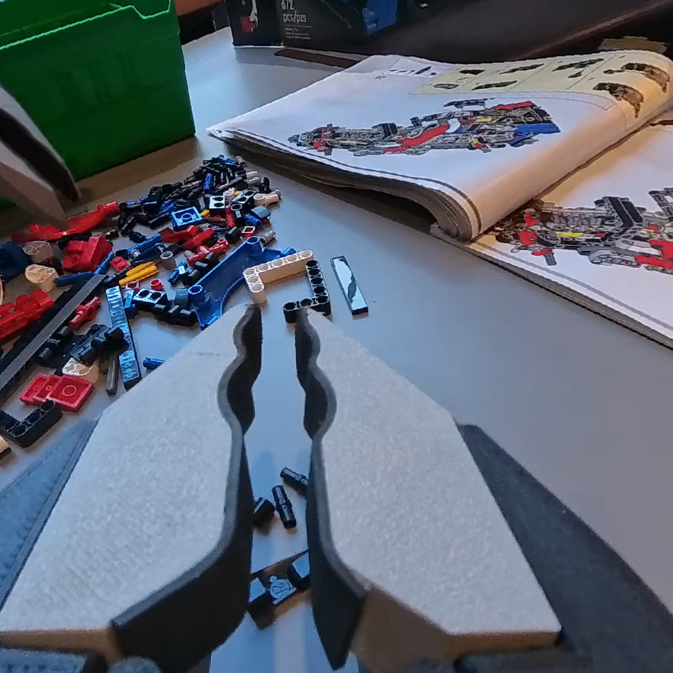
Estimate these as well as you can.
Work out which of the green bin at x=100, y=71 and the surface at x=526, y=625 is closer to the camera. surface at x=526, y=625
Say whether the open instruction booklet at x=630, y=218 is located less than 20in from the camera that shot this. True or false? true
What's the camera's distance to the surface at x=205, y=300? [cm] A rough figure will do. 29
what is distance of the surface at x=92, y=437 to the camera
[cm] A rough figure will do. 9
